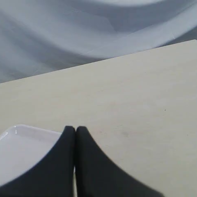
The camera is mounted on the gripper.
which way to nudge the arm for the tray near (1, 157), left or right left
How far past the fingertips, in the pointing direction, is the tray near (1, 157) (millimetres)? That'd be 219 millimeters.
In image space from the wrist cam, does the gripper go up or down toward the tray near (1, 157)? Move the hand down.
